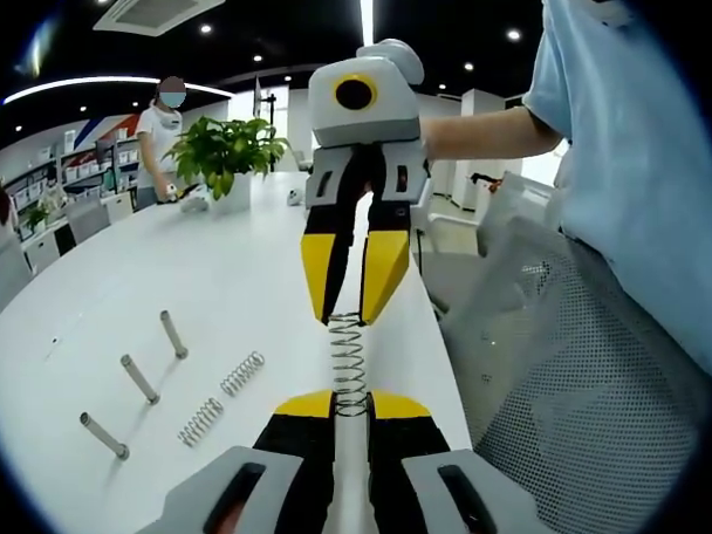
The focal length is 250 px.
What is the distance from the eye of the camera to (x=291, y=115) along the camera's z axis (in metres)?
4.59

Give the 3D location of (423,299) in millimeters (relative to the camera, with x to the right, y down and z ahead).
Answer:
(97, 46, 344)

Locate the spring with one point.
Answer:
(351, 362)

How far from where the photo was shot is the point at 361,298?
0.12 meters

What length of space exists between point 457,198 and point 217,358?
5007 millimetres

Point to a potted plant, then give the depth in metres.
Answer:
(227, 149), 0.586 metres

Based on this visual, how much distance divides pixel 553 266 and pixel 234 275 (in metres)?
0.43

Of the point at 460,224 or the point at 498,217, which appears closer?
the point at 498,217

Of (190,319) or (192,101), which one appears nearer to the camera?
(190,319)

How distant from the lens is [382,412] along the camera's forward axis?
0.264ft

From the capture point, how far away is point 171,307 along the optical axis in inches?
11.03

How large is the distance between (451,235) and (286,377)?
9.778ft

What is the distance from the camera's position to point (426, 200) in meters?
0.14

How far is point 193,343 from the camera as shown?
9.10 inches

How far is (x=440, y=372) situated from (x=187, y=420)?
0.25 m

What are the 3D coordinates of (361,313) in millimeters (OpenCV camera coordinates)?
(2, 22, 114)

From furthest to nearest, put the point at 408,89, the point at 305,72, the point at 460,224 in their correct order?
the point at 305,72 → the point at 460,224 → the point at 408,89

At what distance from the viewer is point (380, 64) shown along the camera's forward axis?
115mm

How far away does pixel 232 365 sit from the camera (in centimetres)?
21.4
